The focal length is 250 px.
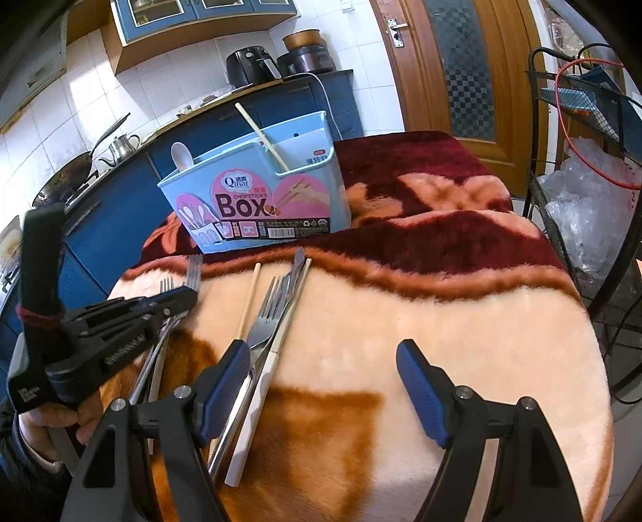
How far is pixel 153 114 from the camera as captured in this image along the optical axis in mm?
822

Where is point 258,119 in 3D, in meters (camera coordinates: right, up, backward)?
(-0.257, 0.648, -0.828)

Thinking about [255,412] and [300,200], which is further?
[300,200]

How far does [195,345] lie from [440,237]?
0.711 ft

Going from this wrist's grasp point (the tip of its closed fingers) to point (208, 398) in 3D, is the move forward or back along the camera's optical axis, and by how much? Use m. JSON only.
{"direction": "back", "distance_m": 0.058}

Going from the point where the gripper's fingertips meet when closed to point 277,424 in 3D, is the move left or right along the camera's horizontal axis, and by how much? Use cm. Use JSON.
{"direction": "left", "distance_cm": 2.6}

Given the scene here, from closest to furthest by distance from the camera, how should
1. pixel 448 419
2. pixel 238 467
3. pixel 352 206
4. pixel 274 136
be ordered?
1. pixel 448 419
2. pixel 238 467
3. pixel 274 136
4. pixel 352 206

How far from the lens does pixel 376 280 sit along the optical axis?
17.1 cm

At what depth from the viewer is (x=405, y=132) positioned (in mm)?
405

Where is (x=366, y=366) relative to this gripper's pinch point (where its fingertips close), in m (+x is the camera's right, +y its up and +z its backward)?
(0.024, -0.013, -0.001)

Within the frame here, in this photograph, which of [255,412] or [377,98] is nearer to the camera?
[255,412]

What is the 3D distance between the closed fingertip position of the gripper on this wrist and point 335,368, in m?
0.017

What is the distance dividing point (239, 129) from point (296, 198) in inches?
32.10

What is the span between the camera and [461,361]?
0.113 metres

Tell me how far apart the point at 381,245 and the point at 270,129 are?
0.163m

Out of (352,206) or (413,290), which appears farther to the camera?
(352,206)

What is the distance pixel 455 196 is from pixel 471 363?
186 mm

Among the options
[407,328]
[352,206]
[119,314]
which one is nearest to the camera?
[407,328]

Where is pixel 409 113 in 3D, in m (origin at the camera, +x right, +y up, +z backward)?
(0.479, 0.901, -1.062)

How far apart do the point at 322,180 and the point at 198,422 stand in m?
0.189

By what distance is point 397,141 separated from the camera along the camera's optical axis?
0.375 meters

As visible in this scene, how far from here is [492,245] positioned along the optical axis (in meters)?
0.158

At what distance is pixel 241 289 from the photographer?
0.675 feet

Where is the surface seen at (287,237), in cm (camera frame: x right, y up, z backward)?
(-3.4, 4.1, -24.0)

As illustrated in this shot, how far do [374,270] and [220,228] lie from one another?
0.164 m

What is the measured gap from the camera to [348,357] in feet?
0.453

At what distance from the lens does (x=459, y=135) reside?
101.1cm
